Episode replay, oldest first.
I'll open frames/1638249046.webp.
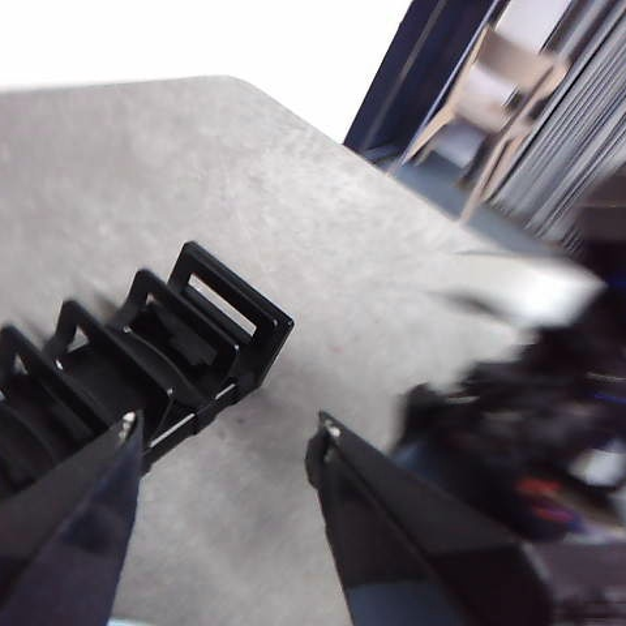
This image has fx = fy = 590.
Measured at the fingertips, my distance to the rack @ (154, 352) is 348 mm.
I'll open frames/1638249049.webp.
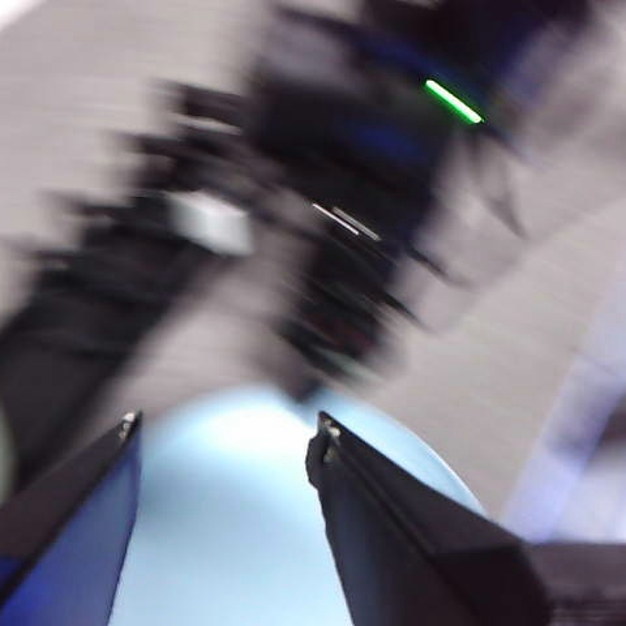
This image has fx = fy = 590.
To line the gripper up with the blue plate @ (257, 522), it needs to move 16 mm right.
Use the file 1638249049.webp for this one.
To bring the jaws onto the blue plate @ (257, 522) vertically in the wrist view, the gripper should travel 164 mm down.
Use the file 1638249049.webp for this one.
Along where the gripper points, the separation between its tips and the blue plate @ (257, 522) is 177 mm.
